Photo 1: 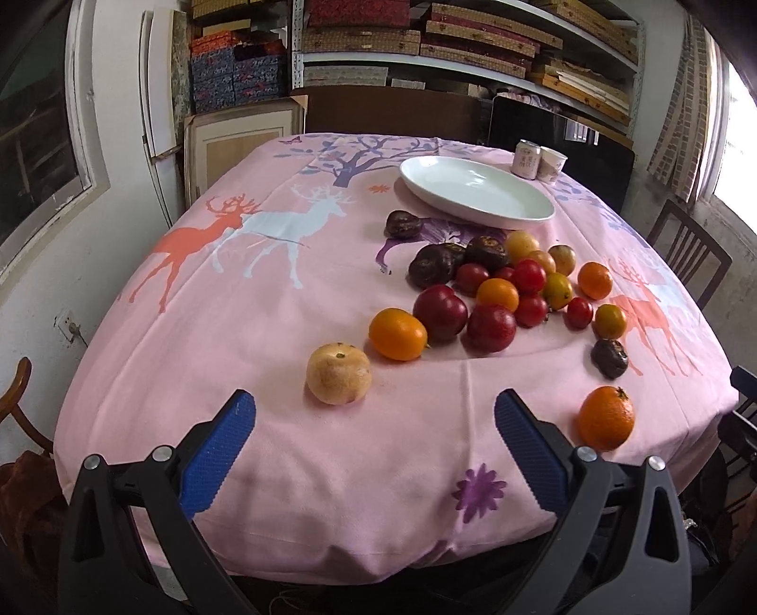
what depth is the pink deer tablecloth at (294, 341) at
Approx. 20.8 centimetres.

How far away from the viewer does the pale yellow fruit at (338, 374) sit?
Approx. 16.2 centimetres.

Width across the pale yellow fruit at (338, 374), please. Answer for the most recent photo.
Approx. 3.9 centimetres.

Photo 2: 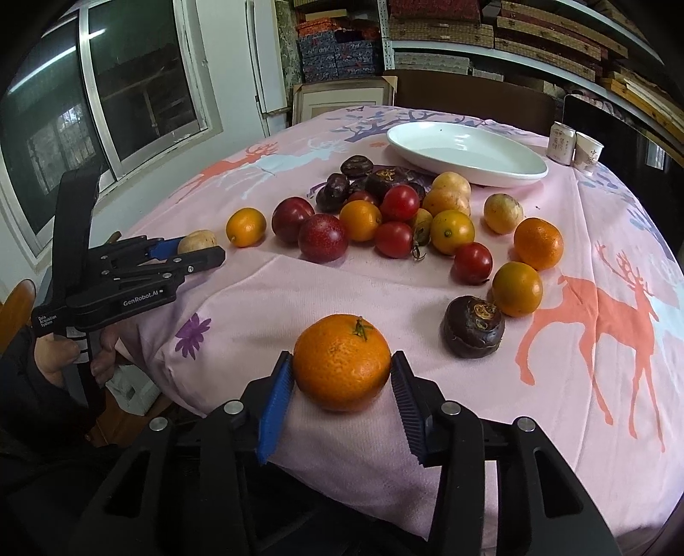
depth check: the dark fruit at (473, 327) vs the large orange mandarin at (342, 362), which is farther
The dark fruit.

